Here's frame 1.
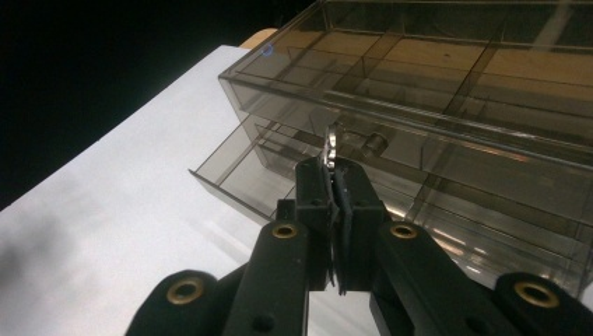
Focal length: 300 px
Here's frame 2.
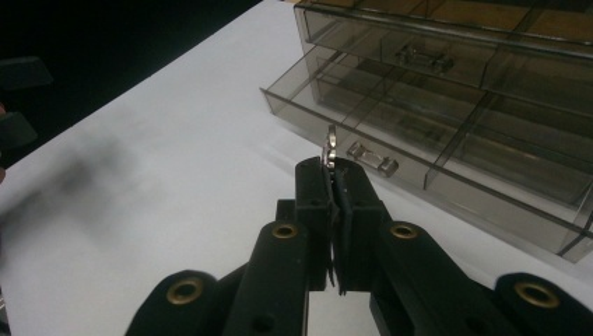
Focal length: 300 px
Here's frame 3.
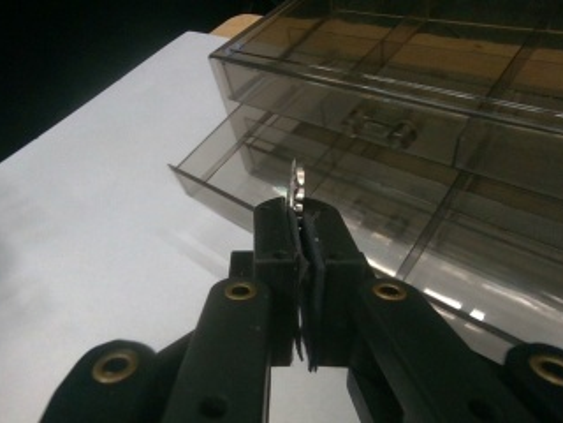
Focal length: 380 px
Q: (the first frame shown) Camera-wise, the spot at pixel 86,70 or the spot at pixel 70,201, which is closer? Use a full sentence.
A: Of the spot at pixel 86,70 and the spot at pixel 70,201, the shallower in depth is the spot at pixel 70,201.
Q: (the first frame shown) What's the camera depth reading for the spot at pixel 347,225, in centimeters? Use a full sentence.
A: The spot at pixel 347,225 is at a depth of 7.9 cm.
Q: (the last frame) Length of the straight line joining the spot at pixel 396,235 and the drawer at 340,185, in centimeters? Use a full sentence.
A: The spot at pixel 396,235 and the drawer at 340,185 are 4.7 cm apart.
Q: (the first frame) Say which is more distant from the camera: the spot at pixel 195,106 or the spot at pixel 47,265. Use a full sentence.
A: Measured from the camera, the farther of the spot at pixel 195,106 and the spot at pixel 47,265 is the spot at pixel 195,106.
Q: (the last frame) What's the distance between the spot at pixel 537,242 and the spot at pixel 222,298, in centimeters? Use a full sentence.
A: The 3D distance between the spot at pixel 537,242 and the spot at pixel 222,298 comes to 17.9 cm.
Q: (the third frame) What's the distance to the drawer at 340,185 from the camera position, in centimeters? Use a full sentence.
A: As far as I can tell, the drawer at 340,185 is 25.2 cm from the camera.
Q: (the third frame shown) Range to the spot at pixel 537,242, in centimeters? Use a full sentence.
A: The spot at pixel 537,242 is at a depth of 19.0 cm.
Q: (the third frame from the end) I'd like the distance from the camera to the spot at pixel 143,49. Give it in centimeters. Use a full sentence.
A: The scene depth at the spot at pixel 143,49 is 52.4 cm.
